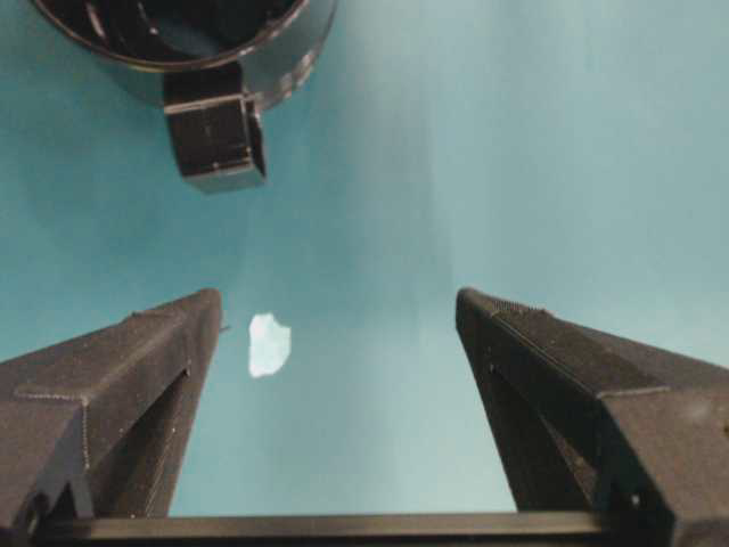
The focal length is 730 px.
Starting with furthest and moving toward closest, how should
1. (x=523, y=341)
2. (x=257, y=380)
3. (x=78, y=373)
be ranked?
(x=257, y=380) > (x=523, y=341) > (x=78, y=373)

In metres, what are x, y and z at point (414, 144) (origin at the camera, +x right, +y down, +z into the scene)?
(0.019, -0.038, 0.221)

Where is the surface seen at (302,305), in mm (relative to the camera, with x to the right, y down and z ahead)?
(-15, 11, 220)

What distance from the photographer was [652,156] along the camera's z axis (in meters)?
0.22

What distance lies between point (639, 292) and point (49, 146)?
0.607 feet

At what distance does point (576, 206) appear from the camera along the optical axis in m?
0.22

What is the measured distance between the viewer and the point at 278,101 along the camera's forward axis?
216mm

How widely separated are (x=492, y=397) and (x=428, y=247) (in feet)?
0.27

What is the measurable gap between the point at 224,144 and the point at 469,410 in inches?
4.50

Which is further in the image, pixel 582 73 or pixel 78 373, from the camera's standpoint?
pixel 582 73

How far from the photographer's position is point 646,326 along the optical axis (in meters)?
0.22

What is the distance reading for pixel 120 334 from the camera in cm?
12.4

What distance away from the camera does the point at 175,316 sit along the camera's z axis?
13.7 cm

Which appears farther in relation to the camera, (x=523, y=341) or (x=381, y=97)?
(x=381, y=97)

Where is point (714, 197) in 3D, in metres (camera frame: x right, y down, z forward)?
(0.113, -0.022, 0.224)

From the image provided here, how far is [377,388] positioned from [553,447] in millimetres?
92

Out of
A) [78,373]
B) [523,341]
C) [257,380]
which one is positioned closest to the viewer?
[78,373]

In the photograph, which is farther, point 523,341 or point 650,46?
point 650,46

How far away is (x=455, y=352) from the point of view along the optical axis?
0.22 metres

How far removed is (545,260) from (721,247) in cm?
5.6

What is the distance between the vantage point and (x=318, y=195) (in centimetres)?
22.0

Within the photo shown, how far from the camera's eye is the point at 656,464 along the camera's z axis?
8.9 centimetres

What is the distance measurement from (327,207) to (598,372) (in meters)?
0.13
